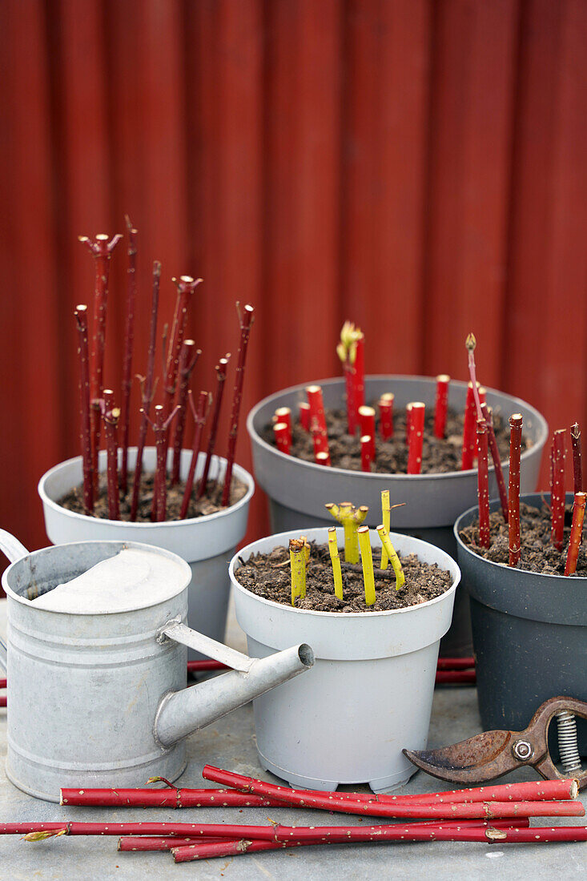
Tell me how far into the scene the metal spring on secateurs near 568,742 sits, measured from the camera. Roughly is fine. Don't use digits. Answer: Seventy-seven centimetres
Which one's nearer, the white plastic flower pot near 347,678 or pixel 319,91? Answer: The white plastic flower pot near 347,678
Which is farther away in this picture, the red stem with buds near 259,801 or the grey plastic plant pot near 366,489? Answer: The grey plastic plant pot
